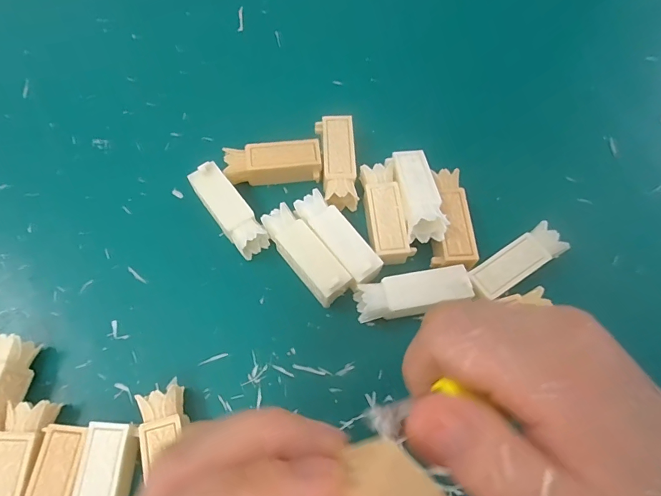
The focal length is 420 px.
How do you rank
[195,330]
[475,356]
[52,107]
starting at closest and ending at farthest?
[475,356], [195,330], [52,107]

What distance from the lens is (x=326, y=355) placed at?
0.772 feet

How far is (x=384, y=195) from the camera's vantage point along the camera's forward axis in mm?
257

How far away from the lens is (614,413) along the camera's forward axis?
0.121 m

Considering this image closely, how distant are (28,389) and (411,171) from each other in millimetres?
243

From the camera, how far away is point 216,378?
0.227 m

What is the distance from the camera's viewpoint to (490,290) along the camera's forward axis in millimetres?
236

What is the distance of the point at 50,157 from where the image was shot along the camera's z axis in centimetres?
27.7

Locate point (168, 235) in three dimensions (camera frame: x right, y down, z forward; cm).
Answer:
(-10.1, -0.8, 25.9)

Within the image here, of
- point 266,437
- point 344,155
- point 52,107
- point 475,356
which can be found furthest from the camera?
point 52,107

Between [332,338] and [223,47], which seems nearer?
[332,338]

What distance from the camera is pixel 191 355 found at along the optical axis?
23.1 centimetres

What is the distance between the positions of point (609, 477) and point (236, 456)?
95mm

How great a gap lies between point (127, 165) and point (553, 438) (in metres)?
0.275

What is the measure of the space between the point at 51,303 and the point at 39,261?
0.096ft

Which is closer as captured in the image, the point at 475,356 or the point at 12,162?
the point at 475,356

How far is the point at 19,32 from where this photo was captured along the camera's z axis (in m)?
0.326

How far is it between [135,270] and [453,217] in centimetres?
19.1

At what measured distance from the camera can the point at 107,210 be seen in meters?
0.263

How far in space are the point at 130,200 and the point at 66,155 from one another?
2.39 inches

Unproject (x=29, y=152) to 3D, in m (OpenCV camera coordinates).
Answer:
(-0.206, -0.065, 0.278)

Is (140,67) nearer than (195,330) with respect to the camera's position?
No

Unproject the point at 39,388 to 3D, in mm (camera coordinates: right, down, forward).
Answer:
(-154, 75, 216)
